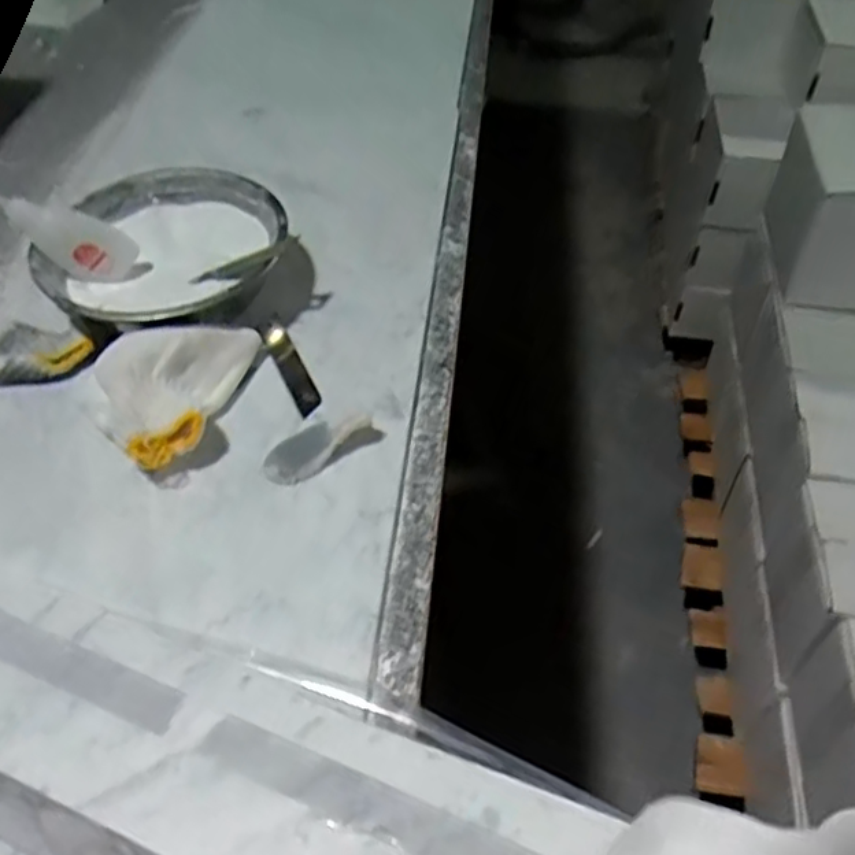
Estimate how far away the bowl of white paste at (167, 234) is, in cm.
56.0
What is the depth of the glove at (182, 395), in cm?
47.7
